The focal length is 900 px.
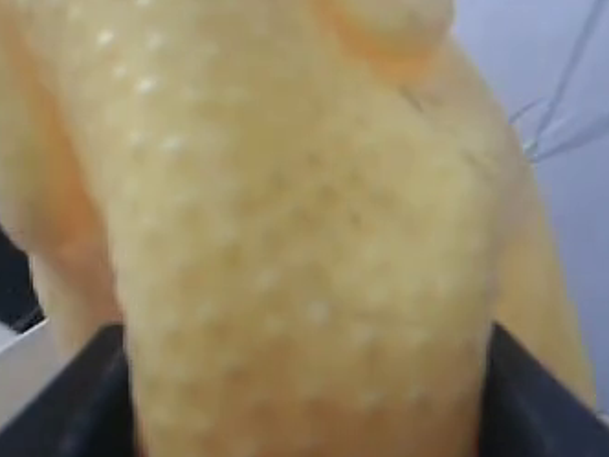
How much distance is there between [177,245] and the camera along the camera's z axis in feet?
0.280

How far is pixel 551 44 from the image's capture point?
19.80 inches

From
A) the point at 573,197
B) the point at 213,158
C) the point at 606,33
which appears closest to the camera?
the point at 213,158

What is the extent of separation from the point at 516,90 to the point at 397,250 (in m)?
0.460

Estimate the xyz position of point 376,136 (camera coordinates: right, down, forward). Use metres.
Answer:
(0.007, -0.009, 0.091)

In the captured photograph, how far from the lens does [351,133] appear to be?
0.297ft

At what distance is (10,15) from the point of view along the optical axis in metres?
0.095

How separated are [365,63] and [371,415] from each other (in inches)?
1.39

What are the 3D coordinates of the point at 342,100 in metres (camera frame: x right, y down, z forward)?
(0.004, -0.013, 0.091)

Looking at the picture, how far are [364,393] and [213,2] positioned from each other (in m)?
0.040

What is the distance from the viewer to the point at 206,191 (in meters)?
0.085

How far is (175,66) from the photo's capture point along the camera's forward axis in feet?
0.283

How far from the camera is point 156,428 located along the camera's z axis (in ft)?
0.292

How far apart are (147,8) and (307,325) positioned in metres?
0.034

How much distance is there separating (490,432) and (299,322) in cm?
3.0

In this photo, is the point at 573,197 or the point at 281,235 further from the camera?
the point at 573,197

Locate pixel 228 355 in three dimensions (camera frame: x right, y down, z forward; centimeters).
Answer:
(-0.7, 1.2, 8.5)

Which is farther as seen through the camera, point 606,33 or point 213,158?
point 606,33

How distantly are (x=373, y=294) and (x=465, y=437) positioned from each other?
20 millimetres

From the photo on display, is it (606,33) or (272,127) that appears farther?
(606,33)

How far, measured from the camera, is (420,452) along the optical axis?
0.091 m

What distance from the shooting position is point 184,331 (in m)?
0.085

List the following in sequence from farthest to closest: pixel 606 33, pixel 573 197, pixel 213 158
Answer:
pixel 573 197 > pixel 606 33 > pixel 213 158
